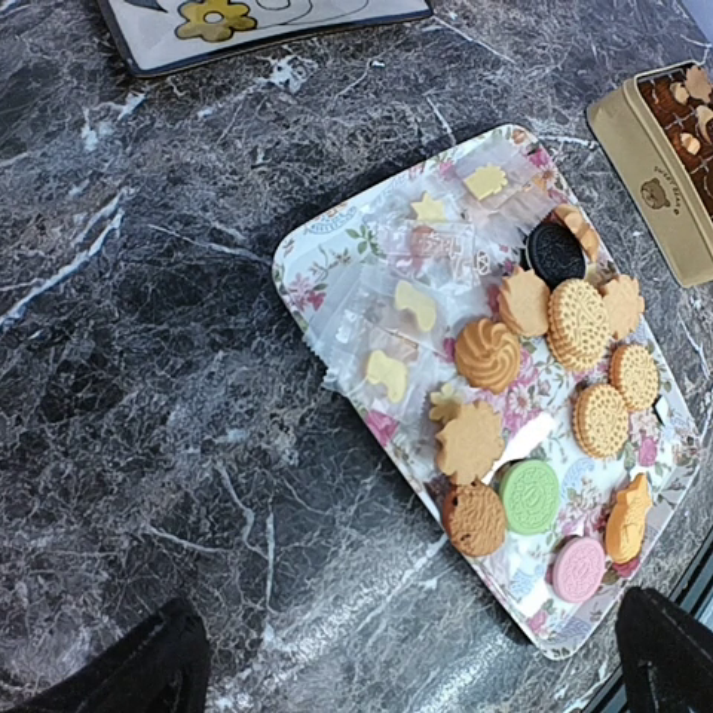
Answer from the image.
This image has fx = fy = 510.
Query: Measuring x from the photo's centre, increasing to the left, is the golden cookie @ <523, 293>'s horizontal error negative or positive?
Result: negative
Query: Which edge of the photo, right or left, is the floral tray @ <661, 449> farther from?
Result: left
